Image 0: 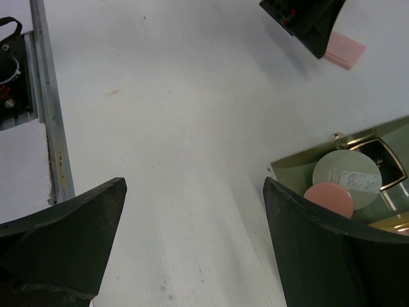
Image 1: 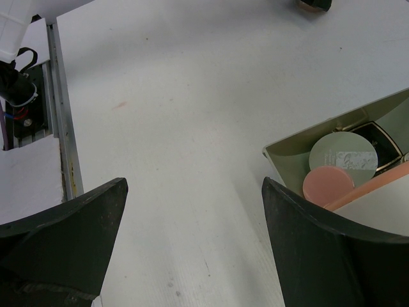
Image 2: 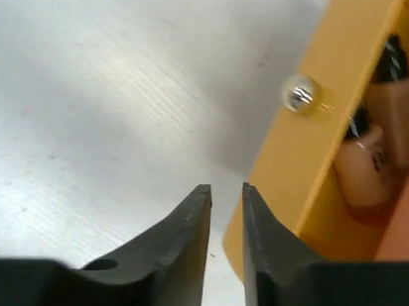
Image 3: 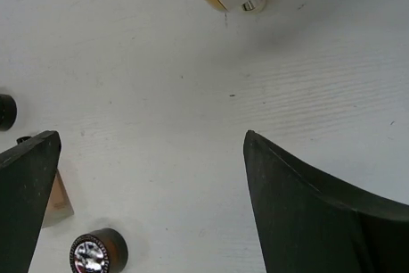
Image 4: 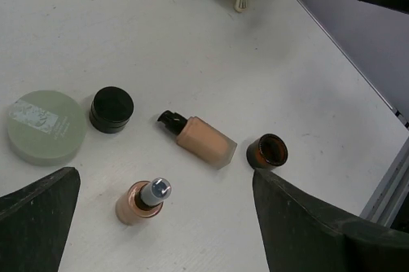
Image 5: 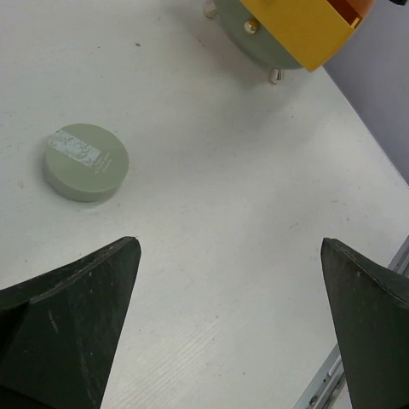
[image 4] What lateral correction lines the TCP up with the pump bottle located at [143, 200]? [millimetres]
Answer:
left by 25
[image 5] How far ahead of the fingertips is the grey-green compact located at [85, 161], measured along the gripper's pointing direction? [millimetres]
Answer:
155
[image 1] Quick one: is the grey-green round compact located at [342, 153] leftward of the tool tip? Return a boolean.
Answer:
false
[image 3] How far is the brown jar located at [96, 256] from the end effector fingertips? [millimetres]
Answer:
210
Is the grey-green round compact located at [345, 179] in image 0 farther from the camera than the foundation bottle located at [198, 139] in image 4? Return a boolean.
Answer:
false
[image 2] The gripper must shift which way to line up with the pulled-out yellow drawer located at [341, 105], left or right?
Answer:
right
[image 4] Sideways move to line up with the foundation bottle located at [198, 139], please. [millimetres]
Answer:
right by 31
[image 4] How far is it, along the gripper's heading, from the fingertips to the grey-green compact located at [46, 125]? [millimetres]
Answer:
131
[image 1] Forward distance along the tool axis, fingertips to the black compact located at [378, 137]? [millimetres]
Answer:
144
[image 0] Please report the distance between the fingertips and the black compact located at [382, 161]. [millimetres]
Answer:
290
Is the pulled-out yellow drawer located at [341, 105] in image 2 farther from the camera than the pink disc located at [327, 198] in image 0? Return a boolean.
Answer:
false
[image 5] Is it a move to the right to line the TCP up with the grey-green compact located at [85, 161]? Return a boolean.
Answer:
false
